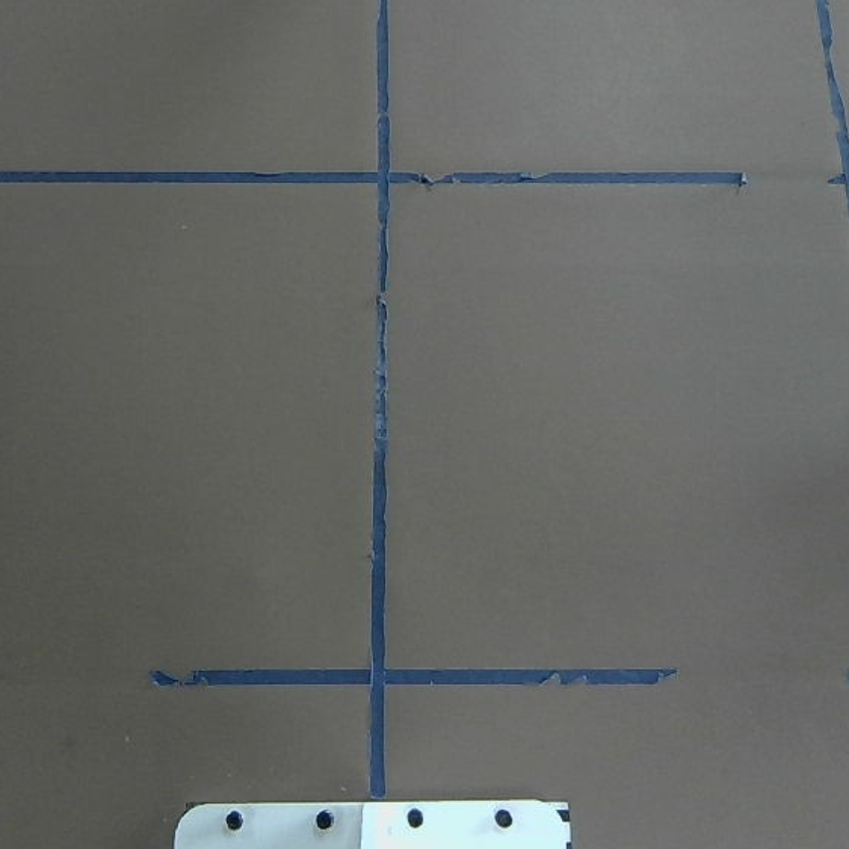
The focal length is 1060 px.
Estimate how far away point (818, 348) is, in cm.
84.9
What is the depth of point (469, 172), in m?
0.899
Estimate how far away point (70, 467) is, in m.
0.809
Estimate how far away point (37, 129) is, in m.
0.909
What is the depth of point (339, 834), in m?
0.705
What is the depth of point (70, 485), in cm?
80.2
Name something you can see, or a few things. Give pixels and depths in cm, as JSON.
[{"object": "white pedestal column with base", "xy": [293, 824], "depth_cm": 71.0}]
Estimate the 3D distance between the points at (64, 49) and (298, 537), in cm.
48.2
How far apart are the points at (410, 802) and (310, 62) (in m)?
0.601
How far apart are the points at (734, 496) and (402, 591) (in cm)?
26.3
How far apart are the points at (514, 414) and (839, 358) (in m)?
0.266
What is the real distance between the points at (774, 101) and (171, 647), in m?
0.673
